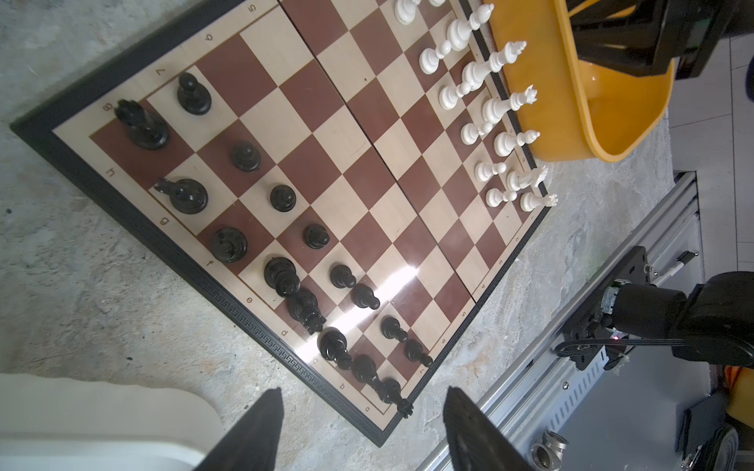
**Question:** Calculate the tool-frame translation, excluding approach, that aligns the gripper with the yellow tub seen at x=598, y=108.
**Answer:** right by 285 millimeters, then up by 89 millimeters

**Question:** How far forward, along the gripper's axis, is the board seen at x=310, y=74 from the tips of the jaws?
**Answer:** 140 millimeters

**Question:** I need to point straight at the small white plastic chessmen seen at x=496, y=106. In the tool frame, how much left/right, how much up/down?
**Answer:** right by 117 millimeters, then up by 90 millimeters

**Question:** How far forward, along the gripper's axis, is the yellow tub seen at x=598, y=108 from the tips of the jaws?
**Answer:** 288 millimeters

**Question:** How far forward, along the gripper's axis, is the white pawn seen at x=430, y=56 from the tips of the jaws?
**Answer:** 177 millimeters

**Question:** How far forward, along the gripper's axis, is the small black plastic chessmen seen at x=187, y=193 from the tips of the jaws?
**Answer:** 77 millimeters

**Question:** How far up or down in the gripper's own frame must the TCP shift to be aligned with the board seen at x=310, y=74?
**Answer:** up by 107 millimeters

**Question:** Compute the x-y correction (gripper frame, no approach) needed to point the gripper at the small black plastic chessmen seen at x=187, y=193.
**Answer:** left by 92 millimeters, then up by 51 millimeters

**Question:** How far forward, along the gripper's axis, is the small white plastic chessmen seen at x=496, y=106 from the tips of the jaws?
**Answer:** 193 millimeters

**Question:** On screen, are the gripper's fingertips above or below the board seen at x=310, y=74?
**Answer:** below

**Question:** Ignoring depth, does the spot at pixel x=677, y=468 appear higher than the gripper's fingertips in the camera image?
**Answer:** no

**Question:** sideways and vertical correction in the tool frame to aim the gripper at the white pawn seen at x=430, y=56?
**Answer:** right by 53 millimeters, then up by 122 millimeters

